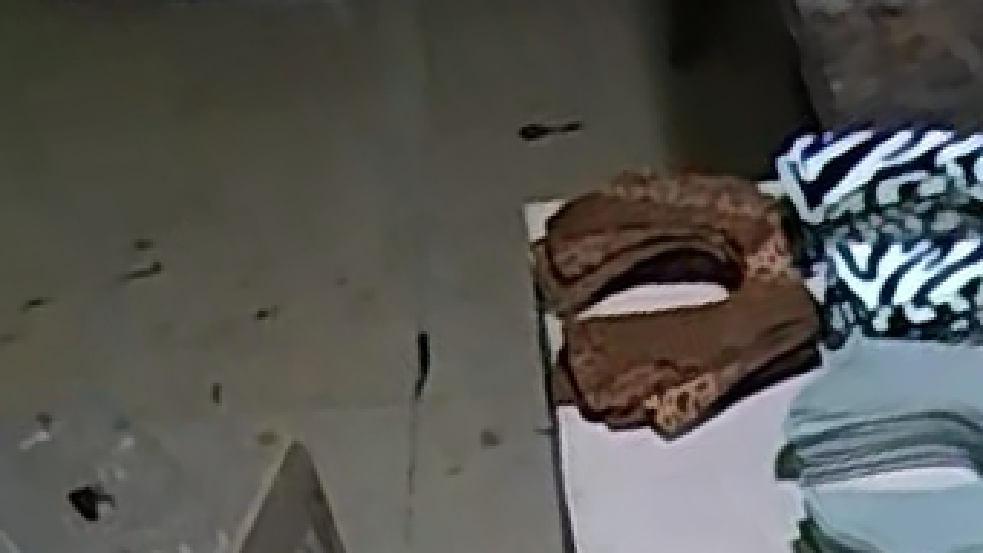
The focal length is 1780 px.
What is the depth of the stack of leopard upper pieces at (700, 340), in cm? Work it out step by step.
Endpoints: (541, 302), (817, 304)
True size ≈ 14.8 cm
Size in the image = √((817 - 541)² + (304 - 302)²) = 276 px
Distance from the camera = focal length × true size / size in the image = 1780 × 14.8 / 276 = 95.4 cm
